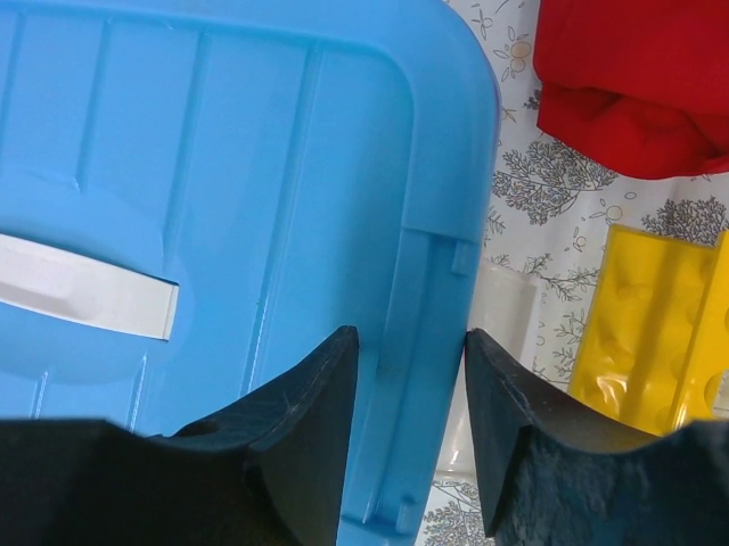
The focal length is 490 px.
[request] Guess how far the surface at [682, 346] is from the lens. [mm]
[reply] around 254 mm
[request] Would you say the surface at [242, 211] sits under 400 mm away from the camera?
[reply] yep
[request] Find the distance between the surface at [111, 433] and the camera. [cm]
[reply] around 3.7 cm
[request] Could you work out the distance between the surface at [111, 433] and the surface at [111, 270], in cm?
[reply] around 16.6 cm
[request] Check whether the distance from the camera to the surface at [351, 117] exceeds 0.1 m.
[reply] yep
